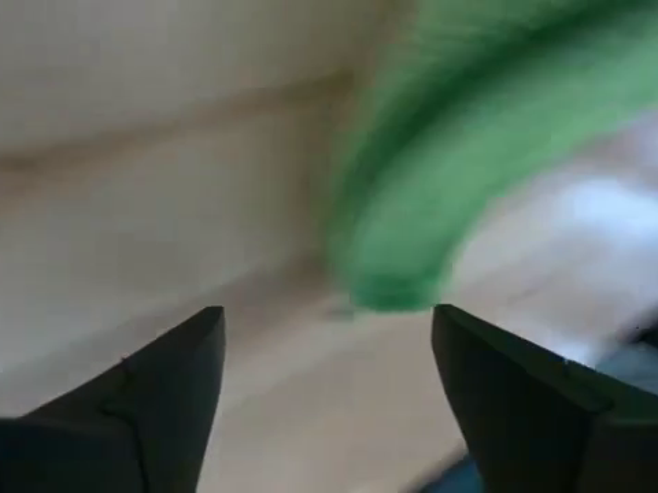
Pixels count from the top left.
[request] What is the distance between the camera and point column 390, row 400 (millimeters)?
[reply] About 208 millimeters.
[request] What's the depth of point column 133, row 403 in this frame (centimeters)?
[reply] About 5.9 centimeters.
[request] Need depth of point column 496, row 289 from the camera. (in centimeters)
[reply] About 21.6 centimeters.
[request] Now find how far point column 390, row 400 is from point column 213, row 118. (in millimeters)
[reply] About 157 millimeters.
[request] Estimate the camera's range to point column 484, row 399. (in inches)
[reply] About 3.4 inches.
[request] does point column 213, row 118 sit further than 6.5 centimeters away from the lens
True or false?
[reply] True.
